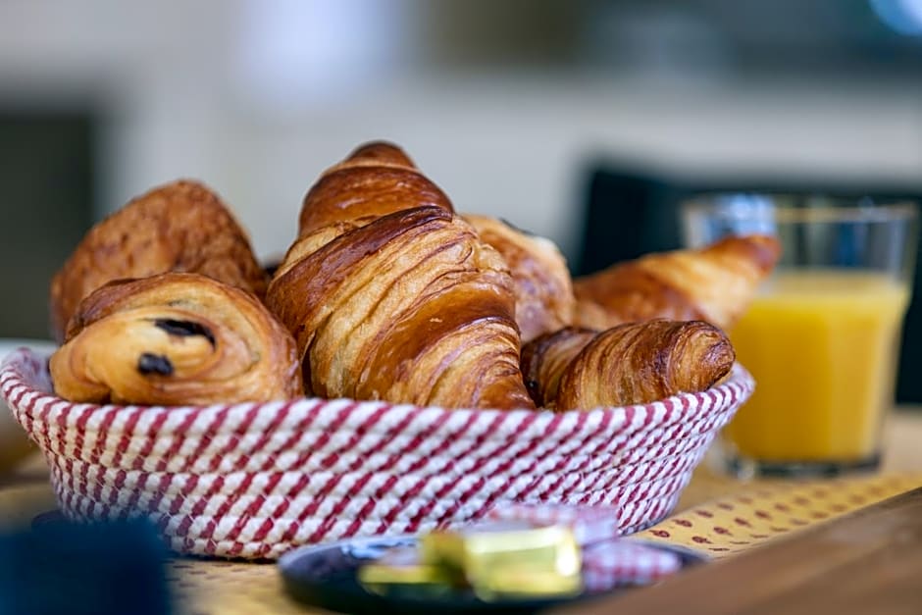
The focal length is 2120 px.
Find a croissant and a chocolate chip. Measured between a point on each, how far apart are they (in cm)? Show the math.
Croissant: pixel (397, 292), depth ≈ 73.9 cm
Chocolate chip: pixel (184, 329), depth ≈ 70.5 cm
Gap in the image plane ≈ 7.1 cm
Depth gap = 73.9 - 70.5 = 3.4 cm
Total distance = sqrt(gap in the image plane^2 + depth gap^2) = sqrt(7.1^2 + 3.4^2) = 7.9 cm
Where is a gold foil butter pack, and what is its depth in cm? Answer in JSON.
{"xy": [485, 562], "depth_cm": 60.3}
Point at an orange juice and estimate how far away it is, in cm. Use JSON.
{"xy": [819, 366], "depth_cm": 101.2}
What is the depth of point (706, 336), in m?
0.755
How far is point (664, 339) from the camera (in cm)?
75.5
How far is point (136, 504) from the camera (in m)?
0.718
